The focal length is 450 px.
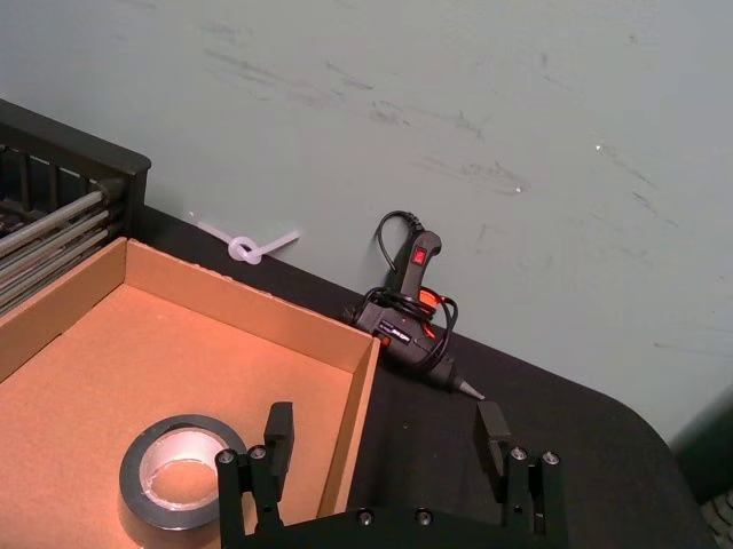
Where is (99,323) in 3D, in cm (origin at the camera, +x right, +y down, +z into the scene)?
(-18.3, 2.8, 30.3)

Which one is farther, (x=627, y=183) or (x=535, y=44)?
(x=627, y=183)

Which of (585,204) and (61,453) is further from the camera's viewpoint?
(585,204)

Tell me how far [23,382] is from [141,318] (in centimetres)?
8.1

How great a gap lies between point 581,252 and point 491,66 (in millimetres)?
165

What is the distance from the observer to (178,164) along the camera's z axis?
411mm

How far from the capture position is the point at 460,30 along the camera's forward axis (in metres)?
0.31

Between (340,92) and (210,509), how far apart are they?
0.29 m

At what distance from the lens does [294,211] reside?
0.41m

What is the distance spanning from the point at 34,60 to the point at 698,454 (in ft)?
2.40

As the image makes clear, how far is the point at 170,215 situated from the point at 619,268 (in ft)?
1.35

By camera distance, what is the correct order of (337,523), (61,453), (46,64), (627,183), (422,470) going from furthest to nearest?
1. (46,64)
2. (627,183)
3. (422,470)
4. (61,453)
5. (337,523)

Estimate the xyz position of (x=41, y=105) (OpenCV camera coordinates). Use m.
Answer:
(-0.303, -0.163, 0.413)

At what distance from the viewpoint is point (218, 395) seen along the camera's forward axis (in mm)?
290

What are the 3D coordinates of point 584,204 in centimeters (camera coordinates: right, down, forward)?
(16.9, -6.1, 35.2)

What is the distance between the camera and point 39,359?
0.27m

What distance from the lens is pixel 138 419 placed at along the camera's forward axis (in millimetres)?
258

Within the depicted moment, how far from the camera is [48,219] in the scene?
25.3 cm

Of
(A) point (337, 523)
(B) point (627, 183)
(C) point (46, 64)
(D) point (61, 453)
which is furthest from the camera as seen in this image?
(C) point (46, 64)

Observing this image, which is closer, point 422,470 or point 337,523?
point 337,523

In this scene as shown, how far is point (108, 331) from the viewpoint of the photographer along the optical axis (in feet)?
0.99

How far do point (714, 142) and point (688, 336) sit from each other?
169 mm

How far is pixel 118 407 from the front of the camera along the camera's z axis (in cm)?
26.0
